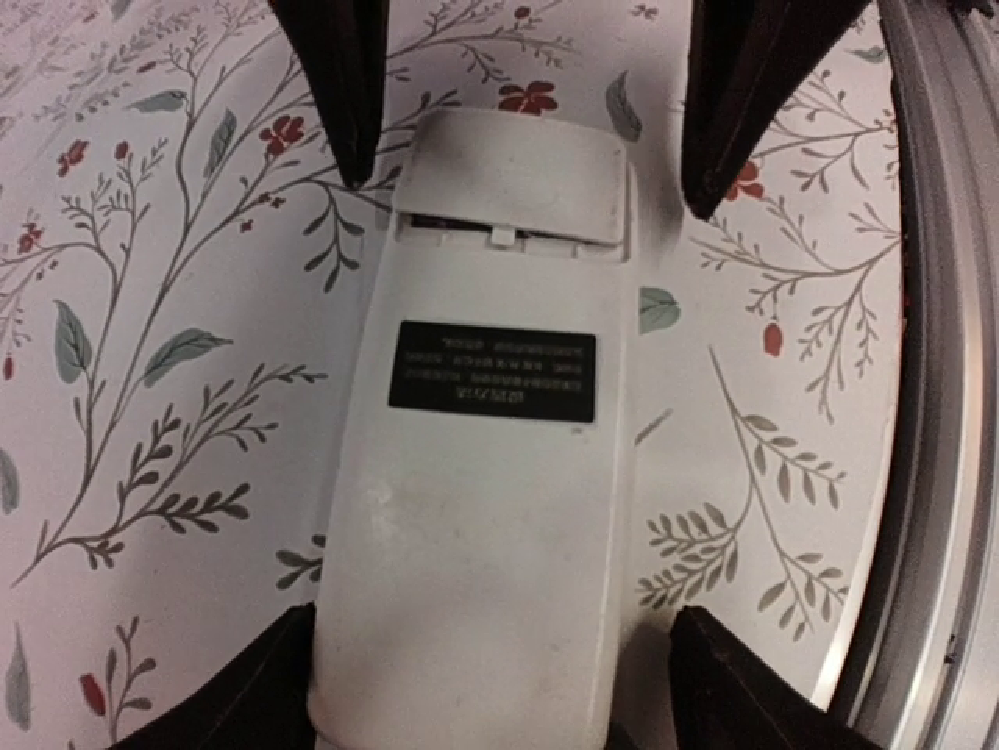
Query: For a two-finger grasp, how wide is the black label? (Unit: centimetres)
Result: 1.6 centimetres
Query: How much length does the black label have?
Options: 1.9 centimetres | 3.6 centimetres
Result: 3.6 centimetres
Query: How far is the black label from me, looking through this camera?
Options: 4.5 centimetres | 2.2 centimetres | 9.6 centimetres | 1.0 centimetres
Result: 9.6 centimetres
